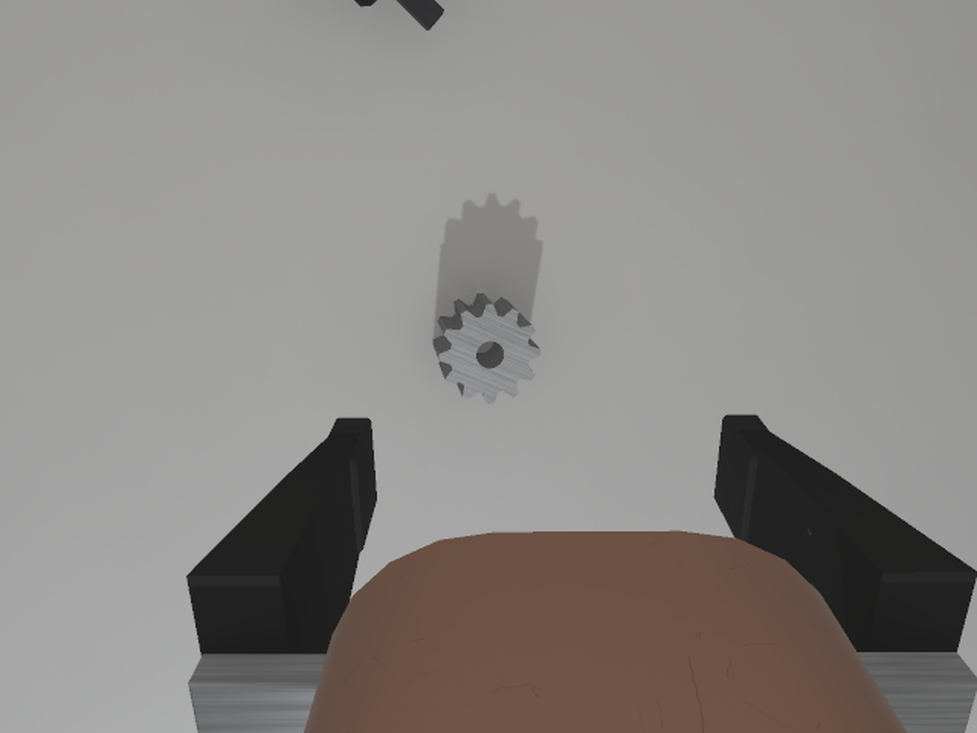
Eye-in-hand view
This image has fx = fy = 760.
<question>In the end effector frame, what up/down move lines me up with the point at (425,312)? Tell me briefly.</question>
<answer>0.9 centimetres up in the tool frame.</answer>
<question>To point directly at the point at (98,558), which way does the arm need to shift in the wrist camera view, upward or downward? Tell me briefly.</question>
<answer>Go down.</answer>
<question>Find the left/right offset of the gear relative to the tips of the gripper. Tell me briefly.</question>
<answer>Estimate: 1.2 centimetres left.</answer>
